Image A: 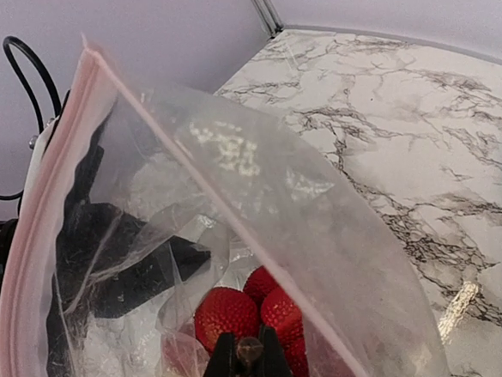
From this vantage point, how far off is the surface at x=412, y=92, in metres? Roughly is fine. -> About 0.33 m.
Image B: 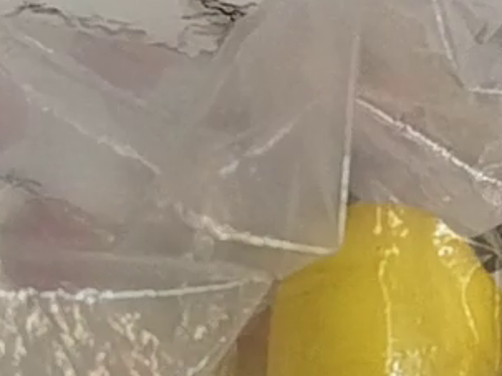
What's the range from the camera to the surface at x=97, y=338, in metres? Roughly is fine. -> About 0.12 m.
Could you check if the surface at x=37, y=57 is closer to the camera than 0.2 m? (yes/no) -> Yes.
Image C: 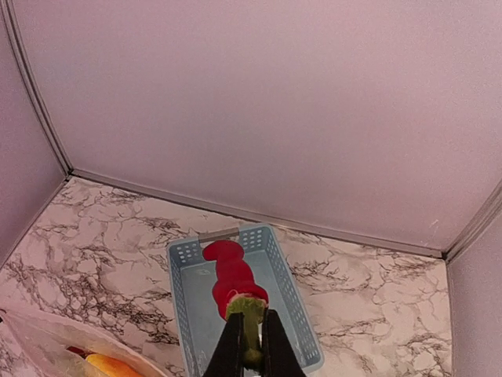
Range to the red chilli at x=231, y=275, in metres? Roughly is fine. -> About 0.15 m.
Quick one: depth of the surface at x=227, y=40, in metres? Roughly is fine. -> About 0.40 m.
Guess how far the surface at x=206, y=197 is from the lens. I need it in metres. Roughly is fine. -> About 0.69 m.
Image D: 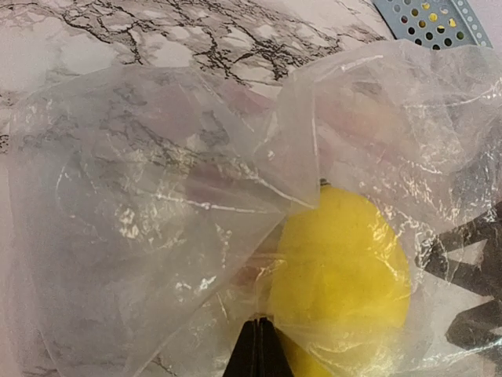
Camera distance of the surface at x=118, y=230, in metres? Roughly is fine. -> About 0.10 m.
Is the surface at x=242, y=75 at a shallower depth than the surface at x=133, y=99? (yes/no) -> No.
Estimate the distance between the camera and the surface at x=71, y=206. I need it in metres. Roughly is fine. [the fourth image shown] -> About 0.09 m.
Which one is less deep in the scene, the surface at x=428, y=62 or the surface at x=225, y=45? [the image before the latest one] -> The surface at x=428, y=62.
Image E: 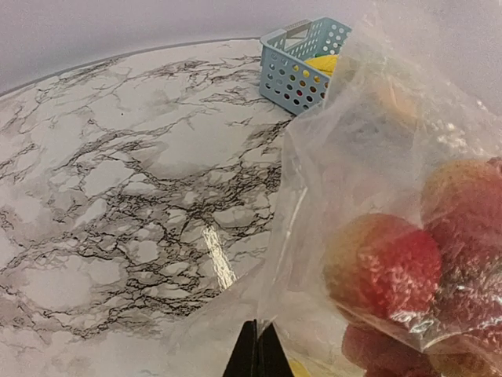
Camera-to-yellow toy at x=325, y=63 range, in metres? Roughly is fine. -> About 0.35 m.
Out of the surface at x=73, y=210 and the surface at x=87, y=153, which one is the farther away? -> The surface at x=87, y=153.
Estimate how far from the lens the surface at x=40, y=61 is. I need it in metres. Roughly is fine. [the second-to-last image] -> About 0.09 m.
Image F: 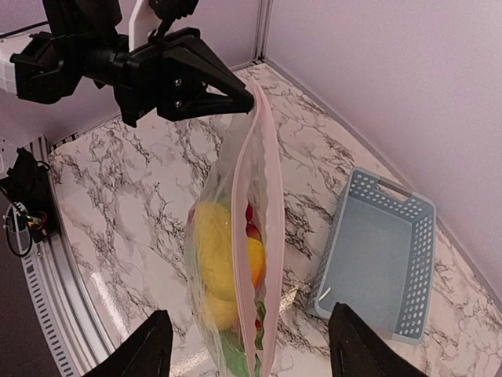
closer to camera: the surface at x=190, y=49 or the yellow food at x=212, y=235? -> The surface at x=190, y=49.
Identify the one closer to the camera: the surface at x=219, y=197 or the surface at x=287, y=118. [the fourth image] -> The surface at x=219, y=197.
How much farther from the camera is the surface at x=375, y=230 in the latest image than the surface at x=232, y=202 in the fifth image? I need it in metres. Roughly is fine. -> 0.26 m.
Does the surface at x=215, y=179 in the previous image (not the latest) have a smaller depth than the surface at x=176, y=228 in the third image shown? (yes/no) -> Yes.
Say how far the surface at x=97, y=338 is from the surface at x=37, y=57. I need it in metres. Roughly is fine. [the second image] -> About 0.07 m.
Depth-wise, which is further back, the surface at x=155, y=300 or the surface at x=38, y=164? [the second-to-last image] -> The surface at x=38, y=164.
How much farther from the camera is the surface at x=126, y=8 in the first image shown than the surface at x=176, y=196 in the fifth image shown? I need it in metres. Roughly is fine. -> 0.18 m.
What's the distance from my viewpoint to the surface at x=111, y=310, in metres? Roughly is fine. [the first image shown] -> About 0.16 m.
